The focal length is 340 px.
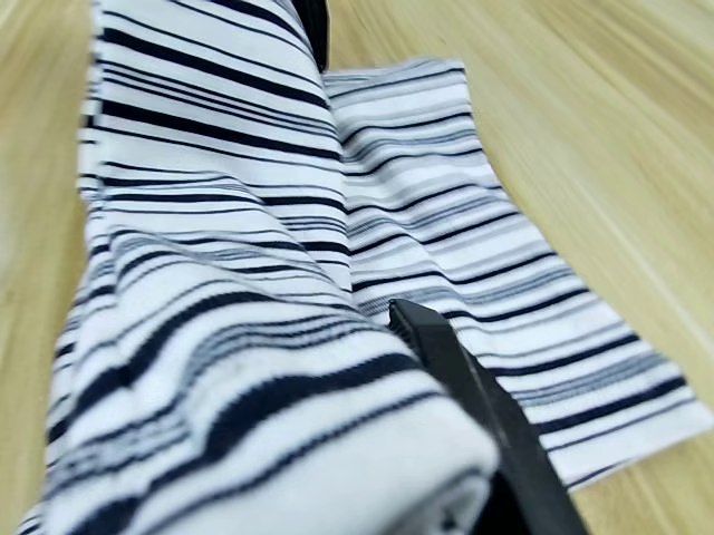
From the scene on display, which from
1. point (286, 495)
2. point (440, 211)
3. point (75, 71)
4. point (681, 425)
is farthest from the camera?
point (75, 71)

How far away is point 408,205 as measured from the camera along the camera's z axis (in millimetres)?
154

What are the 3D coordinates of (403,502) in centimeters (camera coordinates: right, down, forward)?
(0.7, 3.3, 5.3)

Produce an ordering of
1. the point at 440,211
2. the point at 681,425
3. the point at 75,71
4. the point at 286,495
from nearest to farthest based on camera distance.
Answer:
the point at 286,495, the point at 681,425, the point at 440,211, the point at 75,71

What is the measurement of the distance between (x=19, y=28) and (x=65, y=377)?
1.040 feet

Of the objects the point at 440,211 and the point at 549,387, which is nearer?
the point at 549,387

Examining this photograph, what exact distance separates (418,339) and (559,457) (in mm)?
69

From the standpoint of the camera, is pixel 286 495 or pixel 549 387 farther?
pixel 549 387

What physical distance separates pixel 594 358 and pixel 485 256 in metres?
0.053

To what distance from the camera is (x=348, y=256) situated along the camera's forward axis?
0.448ft

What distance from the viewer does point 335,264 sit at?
0.132 meters

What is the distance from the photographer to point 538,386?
0.114m

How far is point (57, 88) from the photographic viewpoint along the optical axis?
20.9 centimetres

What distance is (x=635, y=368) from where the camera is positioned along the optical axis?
11.4 cm

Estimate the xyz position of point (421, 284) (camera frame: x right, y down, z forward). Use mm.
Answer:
(26, -1, 133)

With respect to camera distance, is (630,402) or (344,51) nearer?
(630,402)

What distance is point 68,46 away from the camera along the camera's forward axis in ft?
0.774

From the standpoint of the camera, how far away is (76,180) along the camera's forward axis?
167 millimetres

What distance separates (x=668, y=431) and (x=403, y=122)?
0.172 meters

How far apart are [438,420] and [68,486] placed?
64 mm

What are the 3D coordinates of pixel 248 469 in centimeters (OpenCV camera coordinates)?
(-1.7, 2.9, 5.4)

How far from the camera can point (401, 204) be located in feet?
0.505

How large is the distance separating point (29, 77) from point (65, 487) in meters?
0.285
